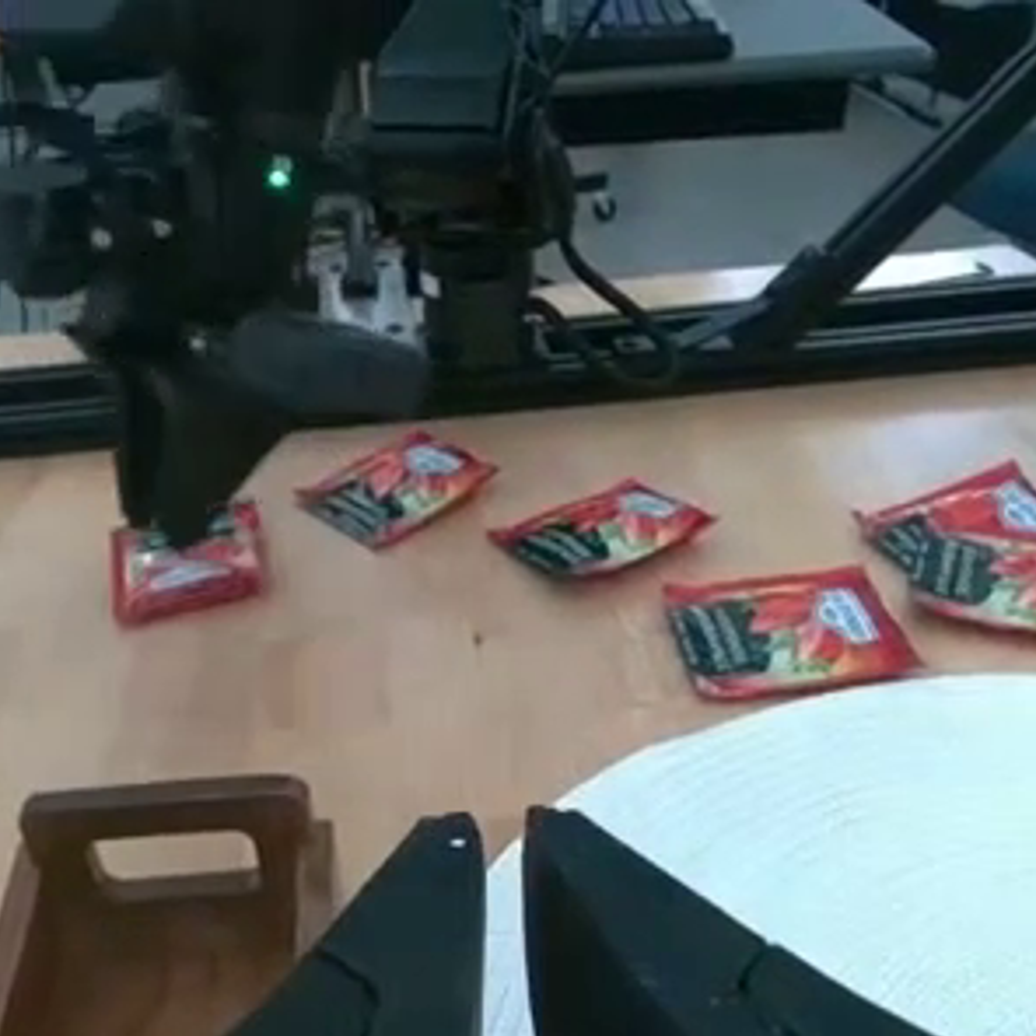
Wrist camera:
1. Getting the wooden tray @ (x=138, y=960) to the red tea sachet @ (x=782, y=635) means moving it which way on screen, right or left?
Right.
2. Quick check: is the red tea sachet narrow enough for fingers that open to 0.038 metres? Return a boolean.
False
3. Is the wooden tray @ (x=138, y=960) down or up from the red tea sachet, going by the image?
Down.
